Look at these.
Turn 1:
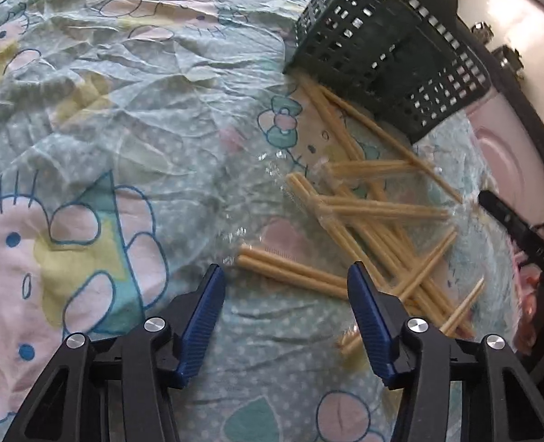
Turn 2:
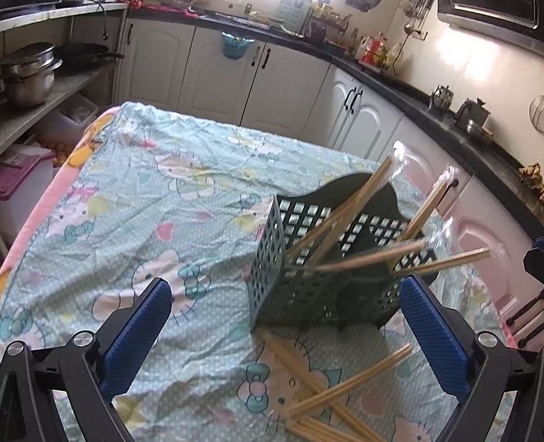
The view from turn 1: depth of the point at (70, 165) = 0.099 meters.
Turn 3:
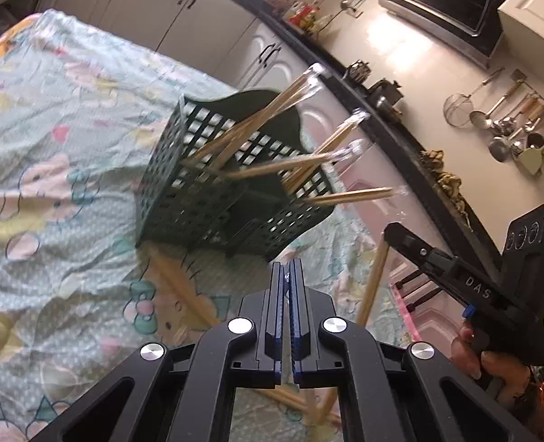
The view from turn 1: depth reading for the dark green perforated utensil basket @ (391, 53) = 0.184 meters.
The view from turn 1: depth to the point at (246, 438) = 0.093 meters.
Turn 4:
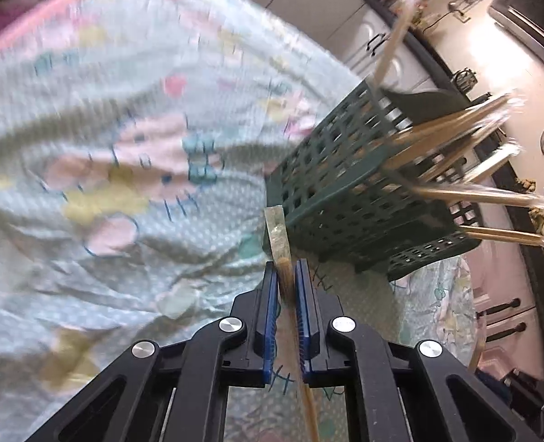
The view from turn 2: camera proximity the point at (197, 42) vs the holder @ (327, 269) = The holder @ (327, 269).
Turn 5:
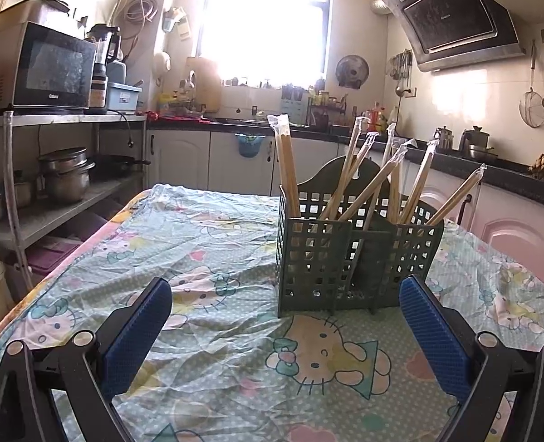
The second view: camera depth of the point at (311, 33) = 1.680 meters.
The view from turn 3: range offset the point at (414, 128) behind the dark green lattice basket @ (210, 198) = 0.930 meters.
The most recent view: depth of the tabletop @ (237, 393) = 0.180 meters.
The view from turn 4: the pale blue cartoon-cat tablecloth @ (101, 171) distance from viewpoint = 0.150 meters.
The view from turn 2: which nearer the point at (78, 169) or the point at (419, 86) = The point at (78, 169).
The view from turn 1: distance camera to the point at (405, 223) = 0.202 meters.
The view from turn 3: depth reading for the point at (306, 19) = 1.532 meters.
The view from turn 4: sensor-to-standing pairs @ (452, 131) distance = 0.158 meters.
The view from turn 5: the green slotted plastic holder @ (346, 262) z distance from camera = 0.271 meters.
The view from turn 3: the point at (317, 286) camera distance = 0.374 meters.
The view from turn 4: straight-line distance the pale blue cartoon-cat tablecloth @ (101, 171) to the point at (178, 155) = 0.059 meters.
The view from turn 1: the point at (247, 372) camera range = 0.107 meters.
